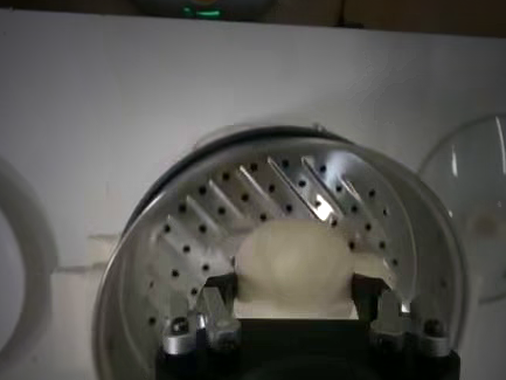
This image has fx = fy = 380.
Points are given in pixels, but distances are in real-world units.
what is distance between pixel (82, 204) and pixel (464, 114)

Around 0.507 metres.

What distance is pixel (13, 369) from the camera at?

Roughly 0.492 metres from the viewpoint.

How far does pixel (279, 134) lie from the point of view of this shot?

Around 0.312 metres.

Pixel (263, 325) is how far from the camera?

That's 0.160 metres.

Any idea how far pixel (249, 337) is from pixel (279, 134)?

Roughly 0.191 metres.

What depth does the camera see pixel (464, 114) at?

It's roughly 0.507 metres from the lens.

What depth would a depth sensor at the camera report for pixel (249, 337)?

I'd estimate 0.153 metres.

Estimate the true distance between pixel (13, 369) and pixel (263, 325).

approx 0.480 metres

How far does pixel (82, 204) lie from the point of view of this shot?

Around 0.459 metres.

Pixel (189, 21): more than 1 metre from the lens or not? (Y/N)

N.

